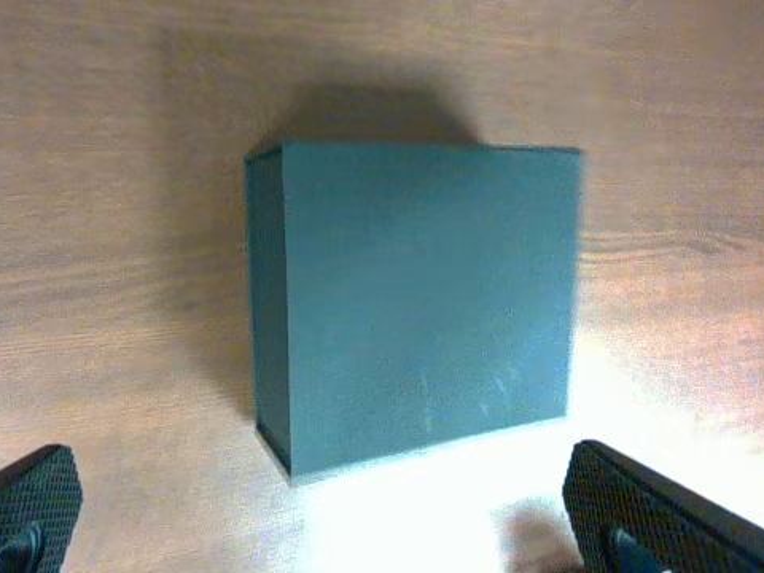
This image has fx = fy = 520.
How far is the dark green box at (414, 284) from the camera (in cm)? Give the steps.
True size ≈ 17.6 cm
Edges: (414, 145), (414, 448)
Size in the image = 448 − 145 = 303 px
Distance = focal length × true size ÷ size in the image = 520 × 17.6 ÷ 303 = 30.2 cm
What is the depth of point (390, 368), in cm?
29.7
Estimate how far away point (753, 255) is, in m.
0.548
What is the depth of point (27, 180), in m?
0.292
